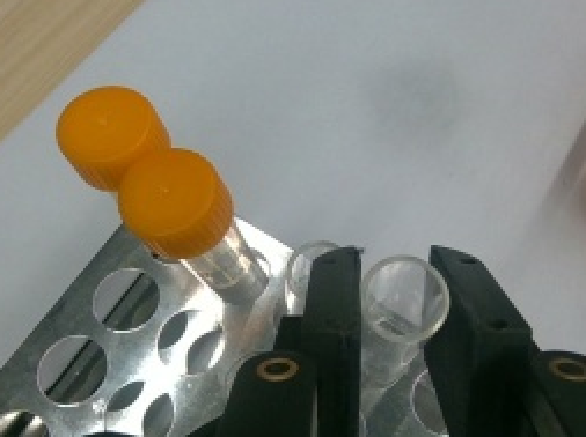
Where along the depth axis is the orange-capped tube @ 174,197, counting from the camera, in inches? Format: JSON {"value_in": 3.8}
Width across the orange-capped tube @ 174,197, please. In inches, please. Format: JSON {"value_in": 0.7}
